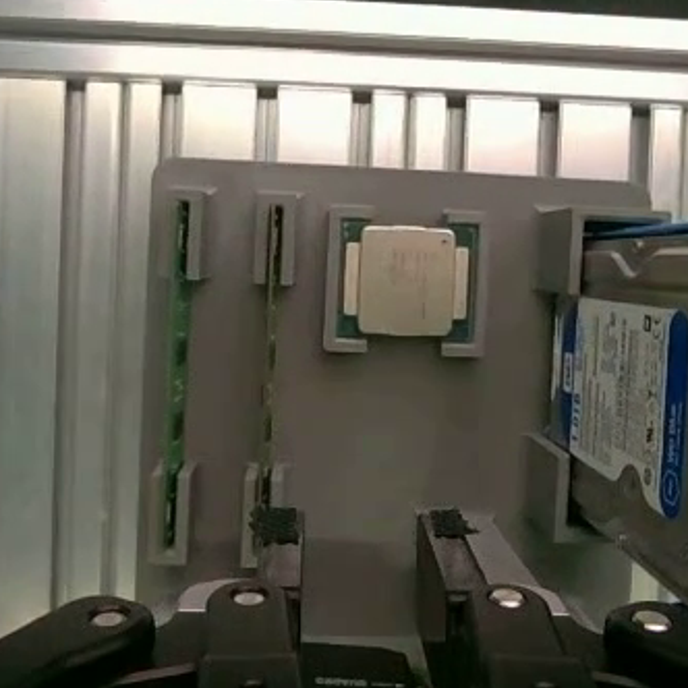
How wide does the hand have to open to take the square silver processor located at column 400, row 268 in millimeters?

About 44 mm.

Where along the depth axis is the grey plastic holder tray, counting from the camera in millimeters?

About 339 mm.

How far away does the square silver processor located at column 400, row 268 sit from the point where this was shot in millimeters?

About 324 mm.

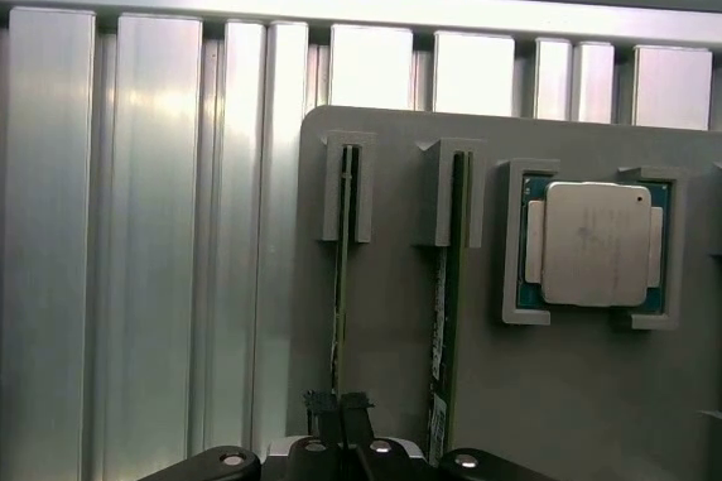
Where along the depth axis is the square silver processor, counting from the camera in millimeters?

About 171 mm.

